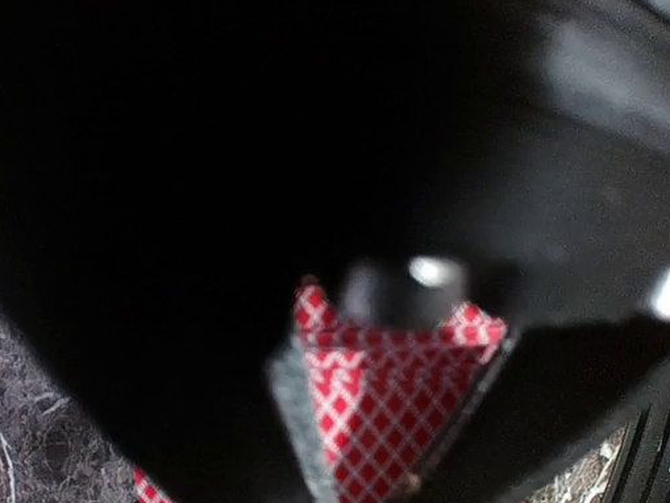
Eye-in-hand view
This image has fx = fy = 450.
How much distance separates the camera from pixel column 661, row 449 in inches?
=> About 10 in
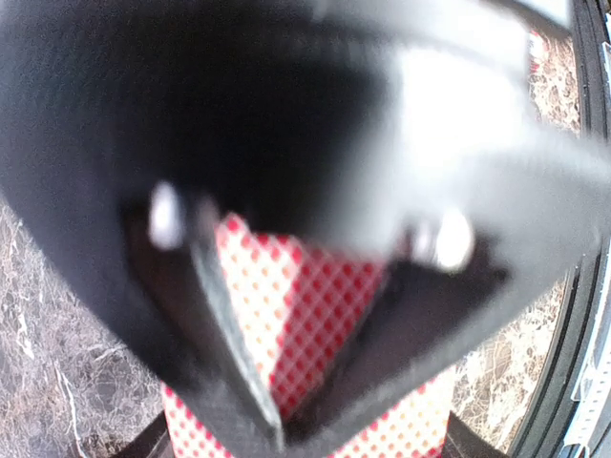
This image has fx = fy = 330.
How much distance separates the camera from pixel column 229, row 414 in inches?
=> About 2 in
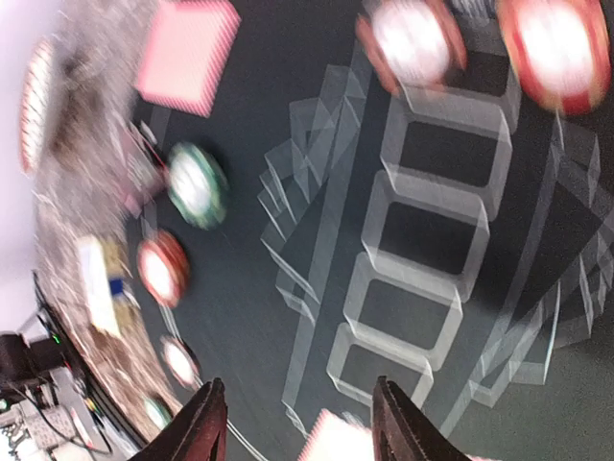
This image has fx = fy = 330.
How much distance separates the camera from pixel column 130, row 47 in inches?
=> About 9 in
